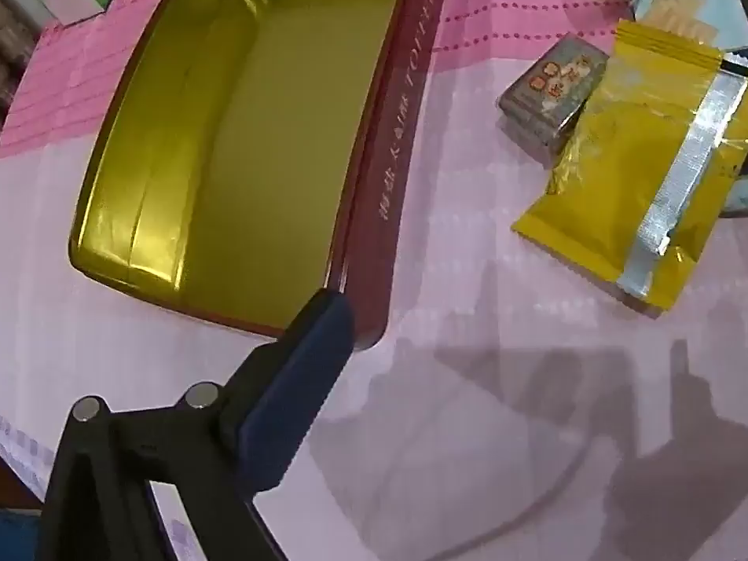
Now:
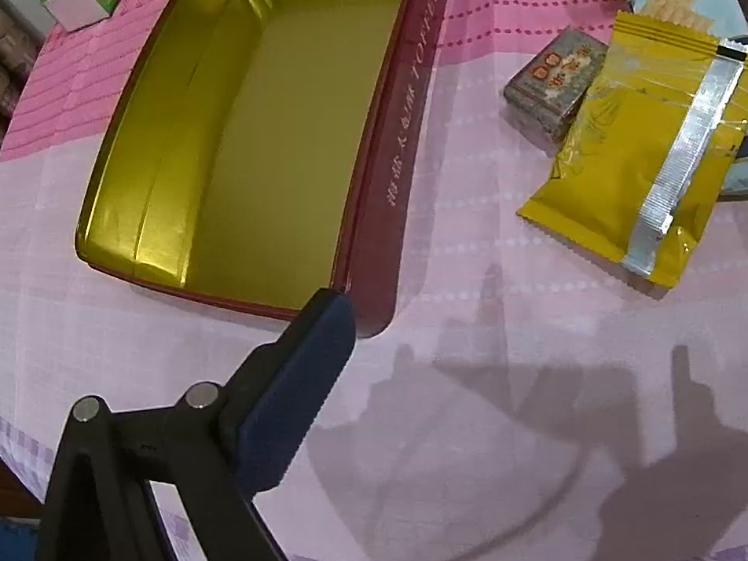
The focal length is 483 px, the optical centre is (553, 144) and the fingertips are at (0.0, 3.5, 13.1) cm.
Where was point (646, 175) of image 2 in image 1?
[645, 194]
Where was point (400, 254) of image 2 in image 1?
[393, 269]
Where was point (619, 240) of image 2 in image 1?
[615, 259]
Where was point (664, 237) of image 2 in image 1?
[661, 258]
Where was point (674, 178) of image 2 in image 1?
[673, 198]
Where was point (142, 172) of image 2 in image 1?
[136, 174]
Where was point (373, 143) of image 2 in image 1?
[366, 151]
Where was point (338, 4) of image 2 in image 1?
[333, 3]
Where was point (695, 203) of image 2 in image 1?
[694, 224]
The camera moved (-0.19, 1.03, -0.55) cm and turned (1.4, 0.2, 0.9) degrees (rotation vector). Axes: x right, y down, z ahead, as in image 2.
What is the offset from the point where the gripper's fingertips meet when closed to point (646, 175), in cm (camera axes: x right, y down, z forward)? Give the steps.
Match in image 1: (645, 194)
Lens distortion: small
Corrected for the turn = (645, 194) rotated by (-1.4, -0.2, -0.9) degrees = (644, 204)
Parallax in y = 204 − 175 = 29 px
Pixels from centre = 204 − 144 = 60 px
Depth = (focal length × move down − pixels from centre × move ahead) ÷ parallax = (483 × 1.03 − 60 × (-0.55)) ÷ 29 = (497.49 − (-33)) ÷ 29 = 530.49 ÷ 29 = 18.3 cm
Right of the camera = (x − centre x) × depth ÷ focal length = (646 − 553) × 18.3 ÷ 483 = 3.5 cm
Down from the camera = (y − centre y) × depth ÷ focal length = (175 − 144) × 18.3 ÷ 483 = 1.2 cm
Offset = (right, down, depth) − fingertips = (3.5, 1.2, 18.3) − (0.0, 3.5, 13.1) = (3.5, -2.3, 5.2) cm
Is that point where the fingertips would close? no
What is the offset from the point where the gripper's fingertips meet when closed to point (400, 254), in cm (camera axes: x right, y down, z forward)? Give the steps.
Match in image 1: (393, 269)
Lens distortion: small
Corrected for the turn = (393, 269) rotated by (-1.4, -0.2, -0.9) degrees = (392, 284)
Parallax in y = 284 − 254 = 30 px
Pixels from centre = 284 − 144 = 140 px
Depth = (focal length × move down − pixels from centre × move ahead) ÷ parallax = (483 × 1.03 − 140 × (-0.55)) ÷ 30 = (497.49 − (-77)) ÷ 30 = 574.49 ÷ 30 = 19.1 cm
Right of the camera ≈ -6.4 cm
Down from the camera ≈ 4.6 cm
Offset = (right, down, depth) − fingertips = (-6.4, 4.6, 19.1) − (0.0, 3.5, 13.1) = (-6.4, 1.1, 6.0) cm
Is that point where the fingertips would close? no
